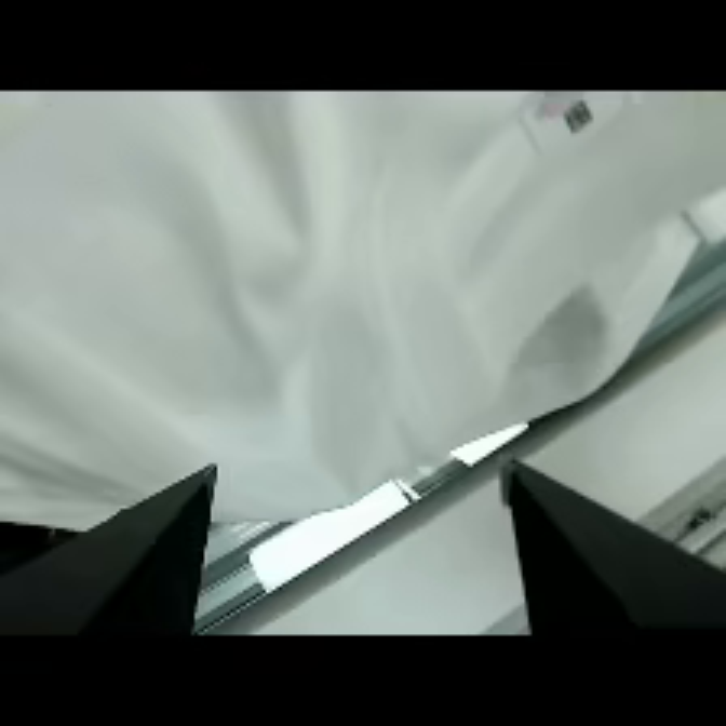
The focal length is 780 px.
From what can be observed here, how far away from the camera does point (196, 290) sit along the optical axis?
243mm

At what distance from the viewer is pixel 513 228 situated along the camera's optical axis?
288mm

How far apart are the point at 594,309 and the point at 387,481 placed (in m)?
0.11

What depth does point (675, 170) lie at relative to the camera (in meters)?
0.31

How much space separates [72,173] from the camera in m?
0.22

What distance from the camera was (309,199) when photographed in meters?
0.23

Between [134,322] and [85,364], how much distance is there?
20 millimetres

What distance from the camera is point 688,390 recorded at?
0.34 meters

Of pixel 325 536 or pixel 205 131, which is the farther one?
pixel 325 536

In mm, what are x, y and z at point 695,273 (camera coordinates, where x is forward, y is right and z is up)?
(328, 150, 43)

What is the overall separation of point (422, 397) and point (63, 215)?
140 millimetres

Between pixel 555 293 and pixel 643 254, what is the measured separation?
4.4 centimetres

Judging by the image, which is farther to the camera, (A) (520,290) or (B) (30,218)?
(A) (520,290)

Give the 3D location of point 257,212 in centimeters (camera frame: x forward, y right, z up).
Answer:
(23.0, -2.4, 4.8)

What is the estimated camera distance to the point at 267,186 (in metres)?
0.23

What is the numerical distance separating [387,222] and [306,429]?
75 millimetres

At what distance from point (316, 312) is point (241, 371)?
0.103ft

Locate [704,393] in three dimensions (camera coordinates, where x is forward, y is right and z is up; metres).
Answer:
(0.347, 0.163, -0.008)

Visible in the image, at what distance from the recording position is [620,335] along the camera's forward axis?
0.32 m

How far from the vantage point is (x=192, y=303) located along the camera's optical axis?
0.24m
